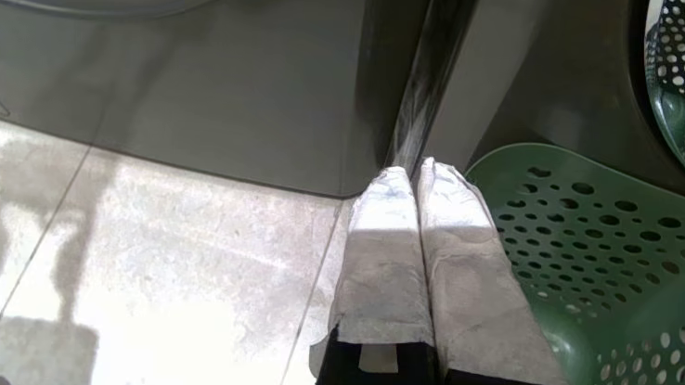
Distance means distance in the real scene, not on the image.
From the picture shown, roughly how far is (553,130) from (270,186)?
0.416 metres

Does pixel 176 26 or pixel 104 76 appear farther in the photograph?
pixel 104 76

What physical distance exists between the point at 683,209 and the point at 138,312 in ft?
1.925

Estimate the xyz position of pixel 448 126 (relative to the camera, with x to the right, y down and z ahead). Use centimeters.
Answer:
(9.6, -6.0, 54.9)

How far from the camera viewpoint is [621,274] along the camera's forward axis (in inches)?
23.36

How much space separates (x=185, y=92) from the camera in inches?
23.91

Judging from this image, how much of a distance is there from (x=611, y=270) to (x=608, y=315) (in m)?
0.088

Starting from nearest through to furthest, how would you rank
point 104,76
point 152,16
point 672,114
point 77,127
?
point 672,114, point 152,16, point 104,76, point 77,127

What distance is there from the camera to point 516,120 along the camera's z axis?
481 mm

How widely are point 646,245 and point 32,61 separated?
62.3 cm

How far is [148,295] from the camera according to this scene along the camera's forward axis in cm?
72.6

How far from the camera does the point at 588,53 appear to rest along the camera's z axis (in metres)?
0.386

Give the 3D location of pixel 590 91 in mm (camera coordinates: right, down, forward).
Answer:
(173, -71, 415)

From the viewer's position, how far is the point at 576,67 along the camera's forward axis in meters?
0.402

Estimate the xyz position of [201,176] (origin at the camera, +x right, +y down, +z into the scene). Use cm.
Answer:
(-18.4, -2.1, 79.1)

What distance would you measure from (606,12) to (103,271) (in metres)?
0.622

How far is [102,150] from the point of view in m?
0.796

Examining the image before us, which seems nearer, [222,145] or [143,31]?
[143,31]

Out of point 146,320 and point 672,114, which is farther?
point 146,320

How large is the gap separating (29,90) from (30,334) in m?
0.280

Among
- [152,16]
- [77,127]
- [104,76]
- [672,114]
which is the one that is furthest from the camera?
[77,127]

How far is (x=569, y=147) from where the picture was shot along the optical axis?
47.8 cm

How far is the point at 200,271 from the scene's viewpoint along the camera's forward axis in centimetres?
74.1
